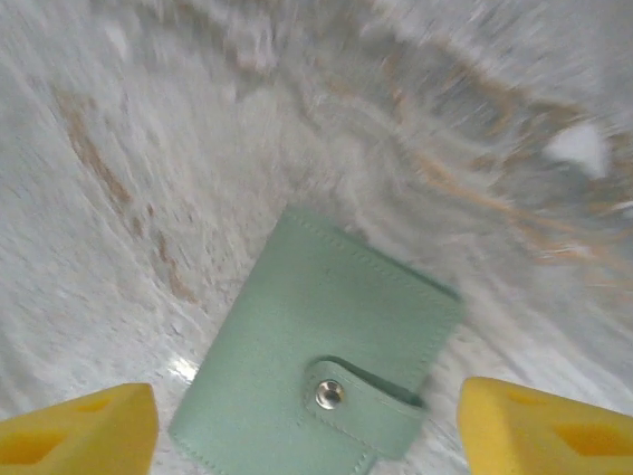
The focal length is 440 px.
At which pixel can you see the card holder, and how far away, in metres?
[299, 361], 0.156 metres

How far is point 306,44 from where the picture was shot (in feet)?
0.593

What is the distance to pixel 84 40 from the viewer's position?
0.201 m

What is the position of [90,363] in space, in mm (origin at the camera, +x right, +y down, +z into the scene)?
(-104, 58, 196)

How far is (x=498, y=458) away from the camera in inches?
3.09

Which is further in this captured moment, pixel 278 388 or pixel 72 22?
pixel 72 22

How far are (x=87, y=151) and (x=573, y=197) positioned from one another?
0.206 meters

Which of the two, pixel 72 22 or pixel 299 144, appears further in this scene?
pixel 72 22

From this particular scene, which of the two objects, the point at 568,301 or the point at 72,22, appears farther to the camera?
the point at 72,22

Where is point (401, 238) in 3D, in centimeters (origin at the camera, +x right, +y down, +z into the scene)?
(3.3, 0.0, 17.2)

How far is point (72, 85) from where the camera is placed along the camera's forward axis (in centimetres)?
20.2

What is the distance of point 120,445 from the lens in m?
0.077

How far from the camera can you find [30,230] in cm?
20.4

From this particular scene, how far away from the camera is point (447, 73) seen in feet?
0.557

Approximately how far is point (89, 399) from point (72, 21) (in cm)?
19.5

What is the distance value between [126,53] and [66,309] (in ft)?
0.400

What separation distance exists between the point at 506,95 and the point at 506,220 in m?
0.047

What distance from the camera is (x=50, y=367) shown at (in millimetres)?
200
